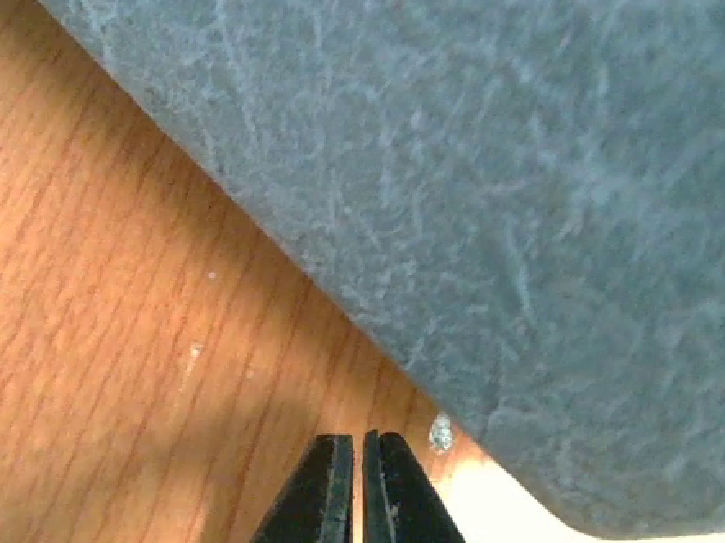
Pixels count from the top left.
Question: Please tell me the depth of the surface at (159,257) as seen from the camera. Give it in metres. Number only.
Answer: 0.103

Question: Please tell me the depth of the surface at (303,498) as seen from the camera. Give it in metres. Number only.
Answer: 0.073

Question: Please tell me the depth of the surface at (259,4) as seen from the camera. Give it in metres. Number only.
Answer: 0.062

Question: Please tell me the depth of the surface at (121,161) as seen from the camera. Give it in metres. Number only.
Answer: 0.106

